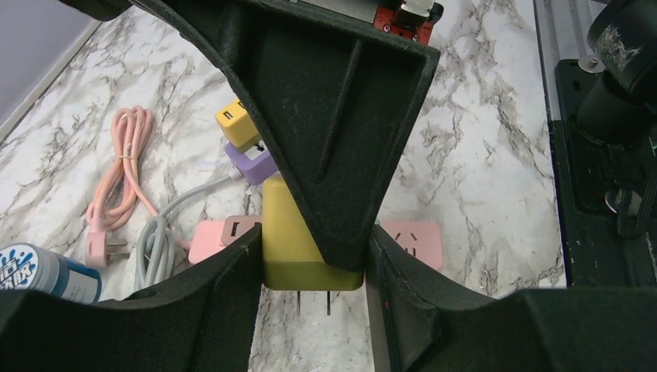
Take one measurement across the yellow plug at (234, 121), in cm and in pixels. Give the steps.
True size ≈ 4.7 cm
Edge pixels: (225, 107), (250, 147)
Size in the image = √((250 − 225)² + (147 − 107)²) = 47 px
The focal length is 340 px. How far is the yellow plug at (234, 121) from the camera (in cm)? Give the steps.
Distance from the camera = focal length × true size / size in the image = 340 × 4.7 / 47 = 34.0 cm
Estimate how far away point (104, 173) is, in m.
0.415
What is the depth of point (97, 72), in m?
0.524
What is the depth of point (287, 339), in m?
0.289
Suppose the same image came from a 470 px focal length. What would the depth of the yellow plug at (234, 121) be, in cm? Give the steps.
Distance from the camera = focal length × true size / size in the image = 470 × 4.7 / 47 = 47.0 cm
